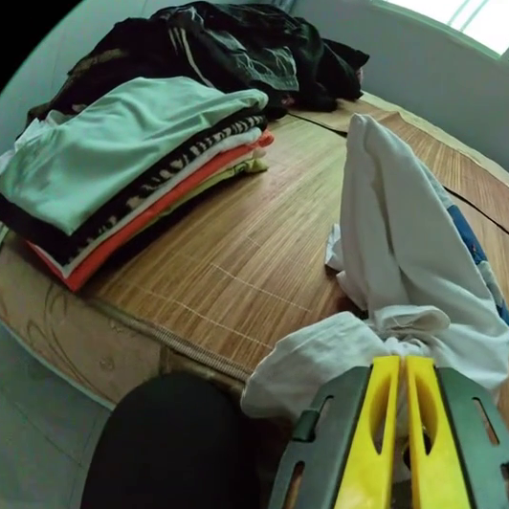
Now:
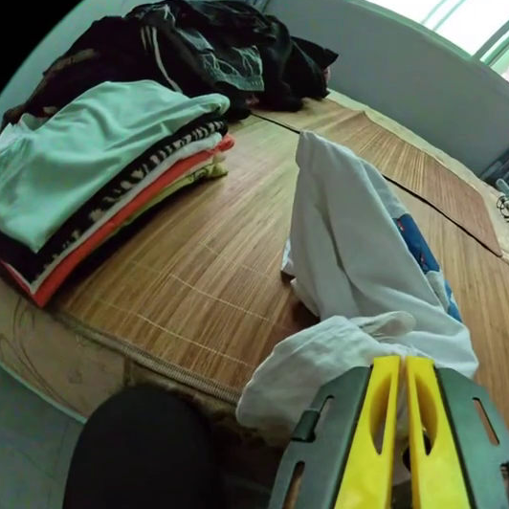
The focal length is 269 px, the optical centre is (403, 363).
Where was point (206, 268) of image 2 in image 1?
[248, 259]
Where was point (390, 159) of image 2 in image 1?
[428, 157]
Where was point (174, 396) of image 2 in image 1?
[211, 385]
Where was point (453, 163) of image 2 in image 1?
[488, 163]
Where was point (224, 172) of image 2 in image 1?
[264, 168]
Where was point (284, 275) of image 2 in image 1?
[328, 268]
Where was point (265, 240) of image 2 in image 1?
[308, 234]
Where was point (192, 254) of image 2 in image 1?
[234, 244]
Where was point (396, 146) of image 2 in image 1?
[432, 146]
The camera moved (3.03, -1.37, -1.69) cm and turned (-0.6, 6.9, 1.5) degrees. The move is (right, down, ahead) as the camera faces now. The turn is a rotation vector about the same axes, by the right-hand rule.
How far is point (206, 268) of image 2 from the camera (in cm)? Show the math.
Same point in image 1: (248, 259)
Lens distortion: too large to triangulate
Estimated depth ≈ 45.6 cm
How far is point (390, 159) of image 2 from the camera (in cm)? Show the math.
Same point in image 1: (428, 157)
Lens distortion: too large to triangulate
Estimated depth ≈ 129.5 cm
